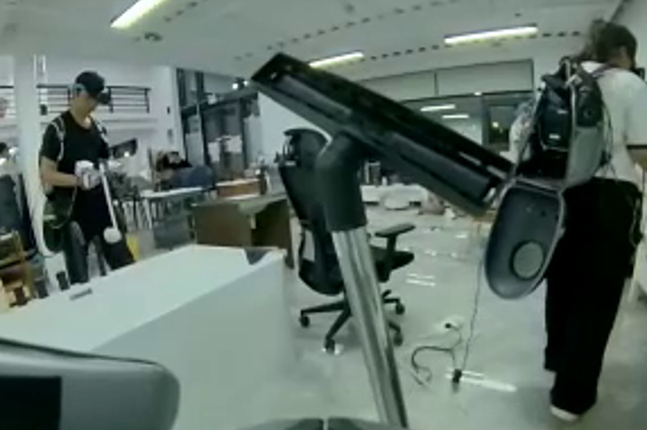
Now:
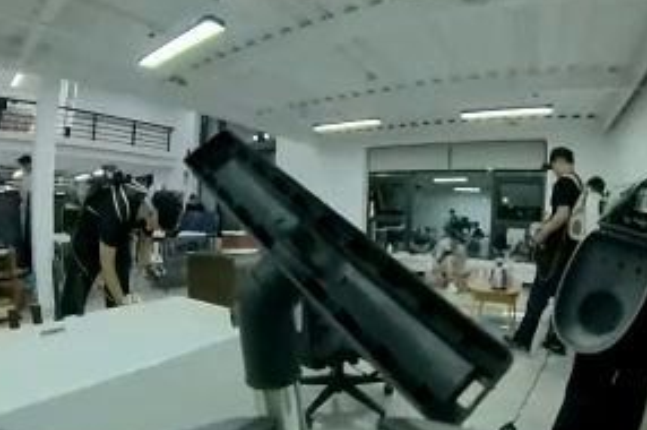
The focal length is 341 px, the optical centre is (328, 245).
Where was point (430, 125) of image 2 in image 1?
[414, 53]
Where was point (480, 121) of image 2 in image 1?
[464, 44]
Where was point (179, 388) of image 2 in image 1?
[212, 322]
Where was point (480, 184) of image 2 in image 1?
[469, 110]
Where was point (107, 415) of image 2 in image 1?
[151, 354]
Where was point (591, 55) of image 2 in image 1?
out of view
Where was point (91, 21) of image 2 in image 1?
out of view
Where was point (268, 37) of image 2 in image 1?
out of view
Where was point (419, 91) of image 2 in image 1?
[399, 20]
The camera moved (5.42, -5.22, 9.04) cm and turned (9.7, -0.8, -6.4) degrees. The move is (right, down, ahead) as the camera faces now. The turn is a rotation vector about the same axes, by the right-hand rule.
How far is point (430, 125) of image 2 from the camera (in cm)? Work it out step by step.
Same point in image 1: (414, 53)
Lens distortion: too large to triangulate
Depth by eye ≈ 467.0 cm
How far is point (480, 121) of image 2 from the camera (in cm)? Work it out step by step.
Same point in image 1: (464, 44)
Lens distortion: too large to triangulate
Depth by eye ≈ 439.4 cm
